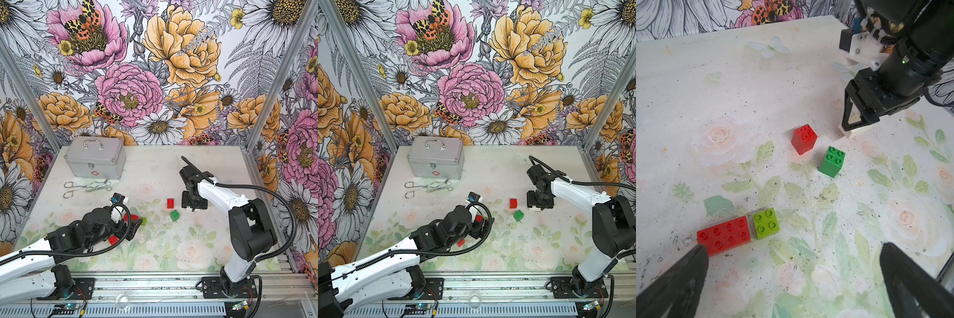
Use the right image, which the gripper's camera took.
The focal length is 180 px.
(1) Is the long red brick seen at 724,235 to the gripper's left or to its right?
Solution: Left
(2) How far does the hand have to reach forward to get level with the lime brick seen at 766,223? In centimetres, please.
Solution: 11.7 centimetres
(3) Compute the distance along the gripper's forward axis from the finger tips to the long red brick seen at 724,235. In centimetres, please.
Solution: 10.0 centimetres
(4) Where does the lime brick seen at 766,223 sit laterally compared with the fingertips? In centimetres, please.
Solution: Left: 4.2 centimetres
